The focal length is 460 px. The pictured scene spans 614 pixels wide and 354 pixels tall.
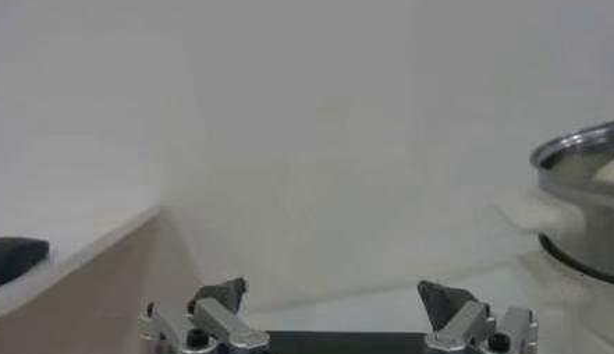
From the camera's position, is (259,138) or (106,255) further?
(106,255)

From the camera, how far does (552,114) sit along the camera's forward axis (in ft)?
2.068

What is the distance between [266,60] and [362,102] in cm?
15.1

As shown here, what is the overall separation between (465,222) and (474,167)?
83 millimetres

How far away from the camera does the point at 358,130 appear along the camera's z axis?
66.8cm

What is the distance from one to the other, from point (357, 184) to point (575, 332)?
360mm

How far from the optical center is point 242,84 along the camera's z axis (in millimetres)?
674

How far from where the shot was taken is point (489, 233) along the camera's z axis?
0.678m

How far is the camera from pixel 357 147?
2.212 feet

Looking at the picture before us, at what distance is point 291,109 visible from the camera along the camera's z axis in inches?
26.50

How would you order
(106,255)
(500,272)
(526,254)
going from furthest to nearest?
(106,255) → (500,272) → (526,254)

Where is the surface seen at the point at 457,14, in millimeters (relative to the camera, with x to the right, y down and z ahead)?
(205, -221, 617)

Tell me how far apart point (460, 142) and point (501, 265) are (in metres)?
0.199

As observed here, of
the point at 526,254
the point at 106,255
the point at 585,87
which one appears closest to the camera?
the point at 526,254

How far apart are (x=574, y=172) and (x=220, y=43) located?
0.485m

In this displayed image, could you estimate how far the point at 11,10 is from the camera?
2.271 feet

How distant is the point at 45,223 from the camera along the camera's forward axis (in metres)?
0.751

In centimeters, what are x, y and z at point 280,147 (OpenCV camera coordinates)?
(-3.9, -4.5, 68.9)

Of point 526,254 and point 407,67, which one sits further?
point 407,67

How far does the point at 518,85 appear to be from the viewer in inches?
24.69

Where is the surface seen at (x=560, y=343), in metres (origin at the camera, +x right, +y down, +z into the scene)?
(0.275, 0.180, 0.487)

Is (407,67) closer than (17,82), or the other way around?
(407,67)

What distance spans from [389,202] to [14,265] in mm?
477
